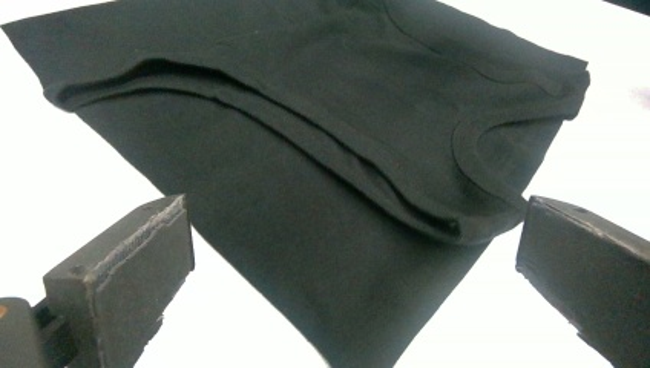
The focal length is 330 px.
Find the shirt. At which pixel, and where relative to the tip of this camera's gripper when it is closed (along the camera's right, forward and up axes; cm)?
[307,177], offset (-2.0, 7.8, 1.2)

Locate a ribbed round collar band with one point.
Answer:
(491, 154)

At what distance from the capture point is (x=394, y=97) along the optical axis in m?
0.252

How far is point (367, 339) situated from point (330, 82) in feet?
0.602

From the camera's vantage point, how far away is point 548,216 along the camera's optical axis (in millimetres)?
78

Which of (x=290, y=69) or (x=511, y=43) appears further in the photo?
(x=511, y=43)

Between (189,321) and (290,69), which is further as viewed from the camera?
(290,69)

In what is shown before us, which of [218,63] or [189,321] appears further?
[218,63]

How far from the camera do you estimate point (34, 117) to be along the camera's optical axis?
7.77 inches

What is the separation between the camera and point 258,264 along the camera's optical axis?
0.156 metres

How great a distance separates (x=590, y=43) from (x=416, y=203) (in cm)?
35.8

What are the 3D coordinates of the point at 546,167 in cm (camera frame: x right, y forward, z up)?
(15.3, 22.9, 1.1)

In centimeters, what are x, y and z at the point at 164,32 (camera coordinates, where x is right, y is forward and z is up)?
(-12.5, 25.7, 11.8)

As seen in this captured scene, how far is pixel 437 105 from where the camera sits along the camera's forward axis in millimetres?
252

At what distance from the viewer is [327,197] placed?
7.26 inches

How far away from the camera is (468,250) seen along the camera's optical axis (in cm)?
17.5

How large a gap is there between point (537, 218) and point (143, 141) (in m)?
0.198

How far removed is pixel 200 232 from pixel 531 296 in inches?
6.58

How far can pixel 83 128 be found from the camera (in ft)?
0.646
